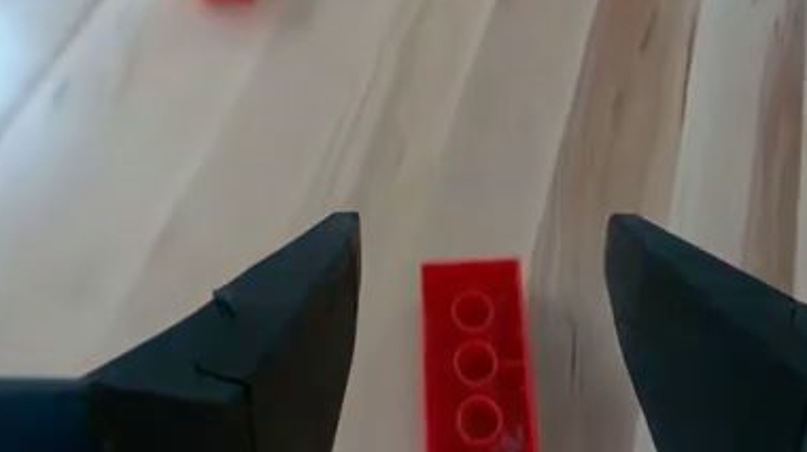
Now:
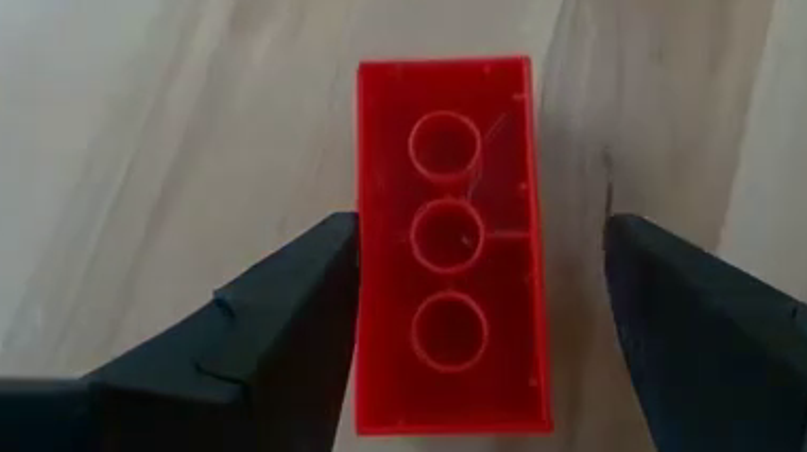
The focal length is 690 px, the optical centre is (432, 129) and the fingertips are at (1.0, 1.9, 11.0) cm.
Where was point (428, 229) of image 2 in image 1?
[464, 359]
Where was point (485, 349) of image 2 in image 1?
[499, 430]
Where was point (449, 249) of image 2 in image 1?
[476, 371]
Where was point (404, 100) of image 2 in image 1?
[448, 285]
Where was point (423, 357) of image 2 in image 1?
[463, 435]
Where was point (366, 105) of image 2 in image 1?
[426, 286]
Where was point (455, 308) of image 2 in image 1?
[482, 406]
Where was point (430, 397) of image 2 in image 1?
out of view
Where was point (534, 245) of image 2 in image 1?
[527, 369]
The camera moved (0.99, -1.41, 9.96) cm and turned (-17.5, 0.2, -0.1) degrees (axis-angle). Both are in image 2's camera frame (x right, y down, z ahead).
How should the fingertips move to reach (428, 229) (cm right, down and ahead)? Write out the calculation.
Same point in image 1: (464, 359)
Lens distortion: small
With the camera's turn undone = (464, 359) rotated by (17.5, -0.2, 0.1) degrees = (460, 140)
Shift in y = 140 − 229 = -89 px
Pixels from centre = 140 − 129 = 11 px
Depth = (focal length × move down − pixels from centre × move ahead) ÷ shift = (690 × (-1.41) − 11 × 9.96) ÷ (-89) = (-972.9 − 109.56) ÷ (-89) = -1082.46 ÷ (-89) = 12.2 cm
Right of the camera = (x − centre x) × depth ÷ focal length = (428 − 432) × 12.2 ÷ 690 = -0.1 cm
Down from the camera = (y − centre y) × depth ÷ focal length = (229 − 129) × 12.2 ÷ 690 = 1.8 cm
Offset = (right, down, depth) − fingertips = (-0.1, 1.8, 12.2) − (1.0, 1.9, 11.0) = (-1.1, -0.1, 1.2) cm
Would the fingertips close on that exact spot? maybe
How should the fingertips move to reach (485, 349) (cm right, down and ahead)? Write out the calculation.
Same point in image 1: (499, 430)
Lens distortion: small
With the camera's turn undone = (499, 430) rotated by (17.5, -0.2, 0.1) degrees = (491, 202)
Shift in y = 202 − 349 = -147 px
Pixels from centre = 202 − 129 = 73 px
Depth = (focal length × move down − pixels from centre × move ahead) ÷ shift = (690 × (-1.41) − 73 × 9.96) ÷ (-147) = (-972.9 − 727.08) ÷ (-147) = -1699.98 ÷ (-147) = 11.6 cm
Right of the camera = (x − centre x) × depth ÷ focal length = (485 − 432) × 11.6 ÷ 690 = 0.9 cm
Down from the camera = (y − centre y) × depth ÷ focal length = (349 − 129) × 11.6 ÷ 690 = 3.7 cm
Offset = (right, down, depth) − fingertips = (0.9, 3.7, 11.6) − (1.0, 1.9, 11.0) = (-0.1, 1.8, 0.6) cm
Would the fingertips close on that exact spot? no
